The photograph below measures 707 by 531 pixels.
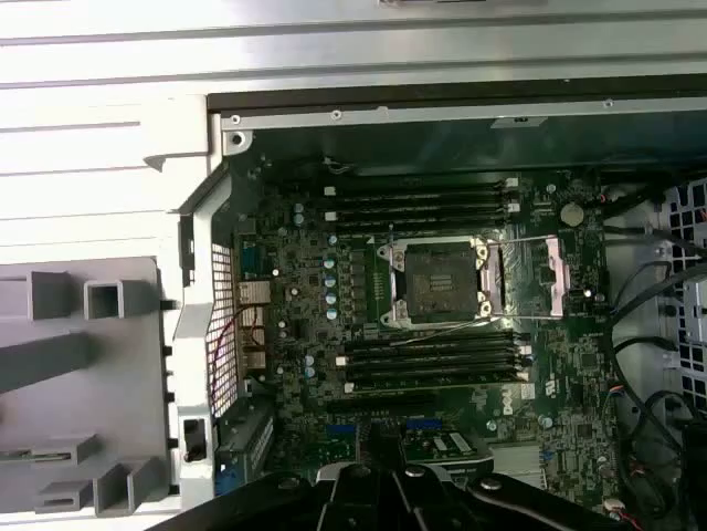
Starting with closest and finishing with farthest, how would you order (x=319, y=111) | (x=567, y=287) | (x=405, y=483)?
(x=405, y=483)
(x=319, y=111)
(x=567, y=287)

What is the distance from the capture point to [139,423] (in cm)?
36.7

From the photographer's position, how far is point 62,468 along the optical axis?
0.363 m

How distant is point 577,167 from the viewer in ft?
1.202

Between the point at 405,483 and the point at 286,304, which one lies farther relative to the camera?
the point at 286,304

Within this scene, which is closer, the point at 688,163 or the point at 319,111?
the point at 319,111

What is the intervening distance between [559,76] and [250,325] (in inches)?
13.40

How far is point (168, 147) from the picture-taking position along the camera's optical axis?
0.211 metres

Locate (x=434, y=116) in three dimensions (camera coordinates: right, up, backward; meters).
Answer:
(0.041, 0.076, -0.215)

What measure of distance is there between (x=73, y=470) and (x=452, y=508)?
0.391 metres

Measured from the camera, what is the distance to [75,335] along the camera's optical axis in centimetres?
35.7

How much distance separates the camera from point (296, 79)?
38.1 centimetres

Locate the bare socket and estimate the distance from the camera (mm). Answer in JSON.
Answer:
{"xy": [436, 278], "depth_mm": 360}

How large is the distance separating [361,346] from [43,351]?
236mm

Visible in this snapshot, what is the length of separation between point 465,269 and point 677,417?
22.7cm

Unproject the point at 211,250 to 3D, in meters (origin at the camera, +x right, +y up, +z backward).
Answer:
(-0.072, 0.011, -0.225)

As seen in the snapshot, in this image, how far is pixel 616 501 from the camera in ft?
1.175

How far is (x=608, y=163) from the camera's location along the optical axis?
353 mm
